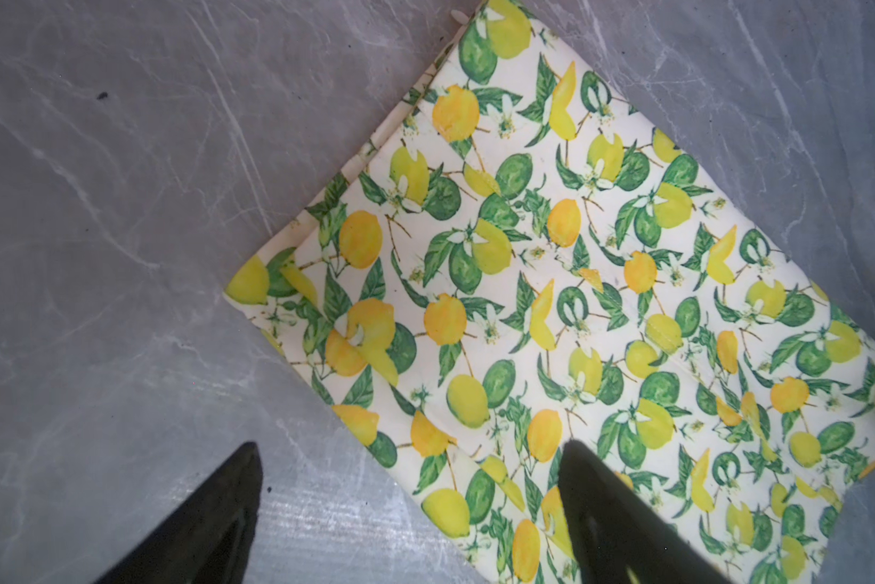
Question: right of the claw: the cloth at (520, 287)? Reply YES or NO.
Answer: YES

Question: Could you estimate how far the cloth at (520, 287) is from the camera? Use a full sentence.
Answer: The cloth at (520, 287) has a depth from the camera of 0.180 m.

